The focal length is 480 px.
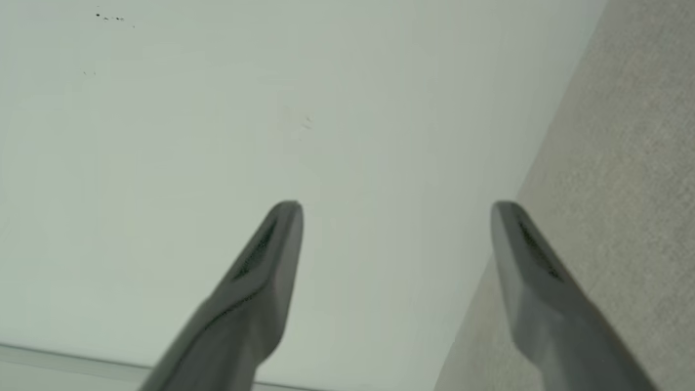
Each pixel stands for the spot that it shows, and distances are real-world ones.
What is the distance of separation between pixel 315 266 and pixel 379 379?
1.133 ft

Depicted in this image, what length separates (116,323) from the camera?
997 millimetres

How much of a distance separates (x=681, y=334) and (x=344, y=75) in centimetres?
48.1

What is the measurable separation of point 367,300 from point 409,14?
506mm

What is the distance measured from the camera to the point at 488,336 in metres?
0.453

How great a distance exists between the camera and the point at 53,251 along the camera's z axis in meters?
0.886

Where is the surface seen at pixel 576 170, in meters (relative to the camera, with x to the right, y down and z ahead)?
(0.164, -0.018, 0.328)

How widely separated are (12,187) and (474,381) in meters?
0.771

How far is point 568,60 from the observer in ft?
1.763

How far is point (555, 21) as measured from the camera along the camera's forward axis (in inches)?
20.29

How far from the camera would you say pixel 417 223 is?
0.727 metres

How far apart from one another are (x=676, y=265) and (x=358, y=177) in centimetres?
50.8

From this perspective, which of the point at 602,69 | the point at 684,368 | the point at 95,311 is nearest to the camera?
the point at 684,368

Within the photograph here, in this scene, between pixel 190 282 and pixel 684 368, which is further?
pixel 190 282

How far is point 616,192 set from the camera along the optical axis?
0.266 metres

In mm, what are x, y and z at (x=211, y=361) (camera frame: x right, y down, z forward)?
(-20, 25, 74)

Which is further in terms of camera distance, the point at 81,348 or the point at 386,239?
the point at 81,348

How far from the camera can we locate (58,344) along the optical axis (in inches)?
42.06

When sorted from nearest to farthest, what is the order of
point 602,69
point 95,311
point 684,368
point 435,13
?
point 684,368 < point 602,69 < point 435,13 < point 95,311

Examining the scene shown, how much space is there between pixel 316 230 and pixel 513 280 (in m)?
0.686

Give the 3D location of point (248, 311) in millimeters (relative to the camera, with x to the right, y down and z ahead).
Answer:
(-17, 20, 83)

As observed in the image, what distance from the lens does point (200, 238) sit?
814mm

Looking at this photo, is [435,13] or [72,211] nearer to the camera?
[435,13]
